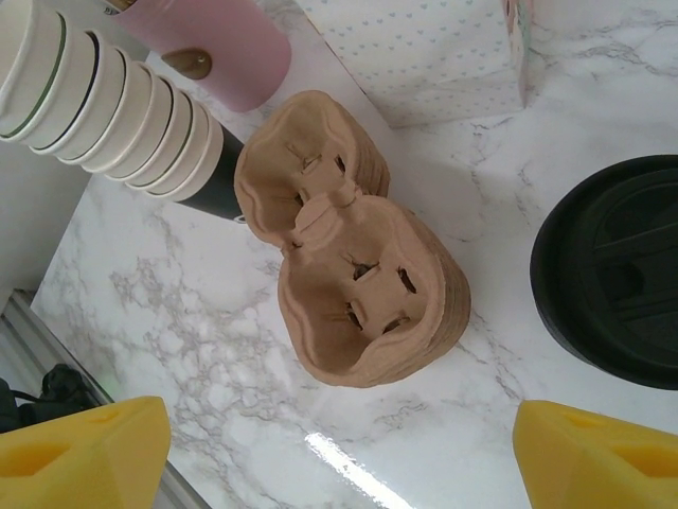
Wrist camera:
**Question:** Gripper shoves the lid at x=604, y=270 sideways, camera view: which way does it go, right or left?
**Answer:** right

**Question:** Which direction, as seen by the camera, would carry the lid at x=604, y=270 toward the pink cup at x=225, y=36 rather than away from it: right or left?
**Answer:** left

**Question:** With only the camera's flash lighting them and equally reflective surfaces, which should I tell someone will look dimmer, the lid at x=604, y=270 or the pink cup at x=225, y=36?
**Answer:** the pink cup

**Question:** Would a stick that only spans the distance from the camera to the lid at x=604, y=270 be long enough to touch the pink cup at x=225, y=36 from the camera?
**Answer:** no

